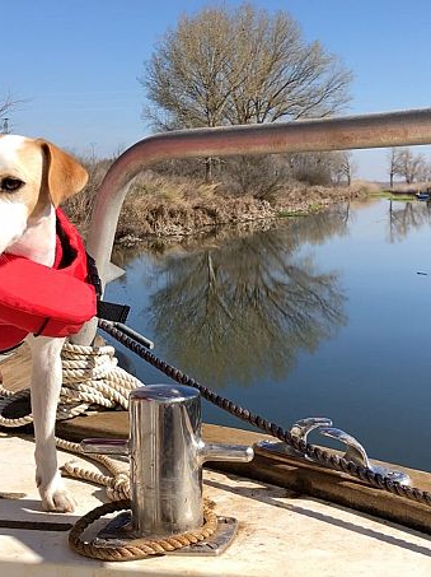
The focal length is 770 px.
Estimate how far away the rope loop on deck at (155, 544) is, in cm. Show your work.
Endpoints: (69, 531), (216, 530)
True span ≈ 30.7 cm
Span in the image = √((216 − 69)² + (531 − 530)²) = 147 px
Distance = focal length × true span ÷ span in the image = 770 × 30.7 ÷ 147 = 160.8 cm
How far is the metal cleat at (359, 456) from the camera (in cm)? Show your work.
Endpoints: (321, 427), (405, 485)
True span ≈ 25.8 cm
Span in the image = √((405 − 321)² + (485 − 427)²) = 102 px
Distance = focal length × true span ÷ span in the image = 770 × 25.8 ÷ 102 = 194.8 cm
